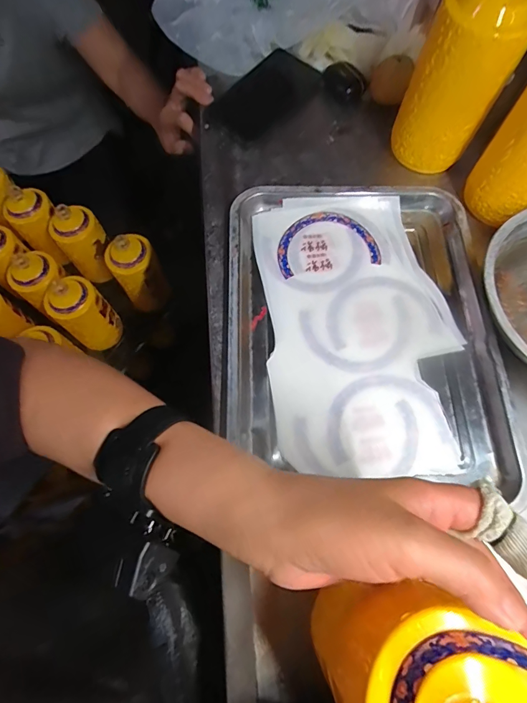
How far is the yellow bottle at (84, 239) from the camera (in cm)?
80.2
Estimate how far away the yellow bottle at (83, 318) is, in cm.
73.2
